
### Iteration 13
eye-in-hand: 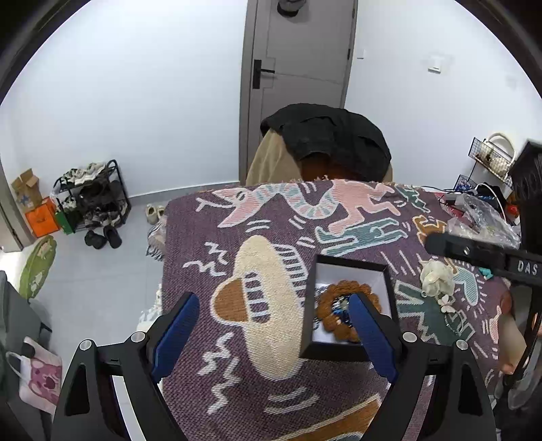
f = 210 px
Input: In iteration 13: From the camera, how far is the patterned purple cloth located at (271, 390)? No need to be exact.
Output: 18 cm

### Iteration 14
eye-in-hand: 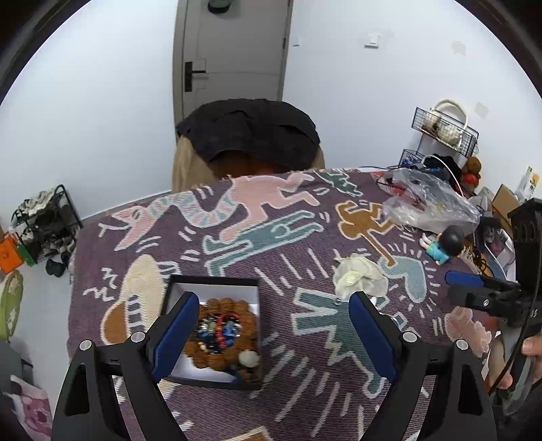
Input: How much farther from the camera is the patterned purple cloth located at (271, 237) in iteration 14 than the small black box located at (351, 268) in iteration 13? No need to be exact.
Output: 10 cm
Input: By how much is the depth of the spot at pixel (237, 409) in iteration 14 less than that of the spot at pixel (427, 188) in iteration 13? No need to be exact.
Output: 47 cm
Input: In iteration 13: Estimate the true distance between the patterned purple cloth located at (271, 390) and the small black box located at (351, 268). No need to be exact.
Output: 18 cm
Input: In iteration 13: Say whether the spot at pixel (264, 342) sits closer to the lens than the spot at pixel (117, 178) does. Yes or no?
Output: Yes
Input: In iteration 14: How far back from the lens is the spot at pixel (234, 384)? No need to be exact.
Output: 14 cm
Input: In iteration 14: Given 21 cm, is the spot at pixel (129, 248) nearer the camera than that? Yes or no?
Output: No
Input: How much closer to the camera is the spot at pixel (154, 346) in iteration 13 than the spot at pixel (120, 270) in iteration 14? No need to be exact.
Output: 21 cm
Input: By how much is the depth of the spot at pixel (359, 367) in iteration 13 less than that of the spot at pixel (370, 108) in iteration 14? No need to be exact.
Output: 66 cm
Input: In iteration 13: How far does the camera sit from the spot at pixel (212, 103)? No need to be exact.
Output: 124 cm
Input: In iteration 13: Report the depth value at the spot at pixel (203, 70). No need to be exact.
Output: 104 cm
